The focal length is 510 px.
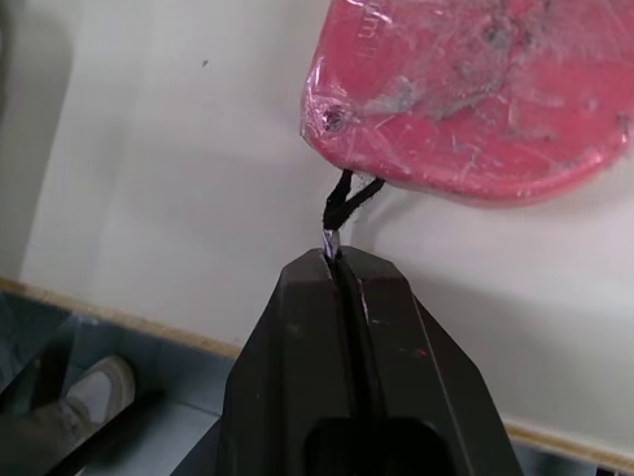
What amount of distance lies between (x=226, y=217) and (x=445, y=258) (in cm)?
4.6

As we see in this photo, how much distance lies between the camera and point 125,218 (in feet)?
0.376

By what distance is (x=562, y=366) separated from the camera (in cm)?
9.2

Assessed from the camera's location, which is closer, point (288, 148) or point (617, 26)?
point (617, 26)

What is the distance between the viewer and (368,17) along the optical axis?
3.47 inches

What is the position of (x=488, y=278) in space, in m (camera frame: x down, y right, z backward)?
(0.007, 0.031, -0.095)

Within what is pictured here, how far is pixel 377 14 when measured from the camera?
8.8 centimetres

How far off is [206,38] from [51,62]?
4.1 centimetres

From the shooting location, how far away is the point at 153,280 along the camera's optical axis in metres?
0.112

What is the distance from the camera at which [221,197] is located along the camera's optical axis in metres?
0.110

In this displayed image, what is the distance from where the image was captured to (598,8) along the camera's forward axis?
0.081 meters

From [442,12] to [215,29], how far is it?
5.2 centimetres

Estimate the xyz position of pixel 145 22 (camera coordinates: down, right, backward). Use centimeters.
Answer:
(-5.1, -4.0, -11.6)

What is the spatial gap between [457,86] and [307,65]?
0.034 metres

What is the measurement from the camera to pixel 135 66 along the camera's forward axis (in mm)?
116

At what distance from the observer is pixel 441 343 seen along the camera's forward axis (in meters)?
0.072

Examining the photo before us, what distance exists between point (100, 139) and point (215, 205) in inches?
1.34

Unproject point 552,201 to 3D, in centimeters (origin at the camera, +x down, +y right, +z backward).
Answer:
(-0.6, 4.2, -9.2)

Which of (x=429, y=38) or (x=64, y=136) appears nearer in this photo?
(x=429, y=38)
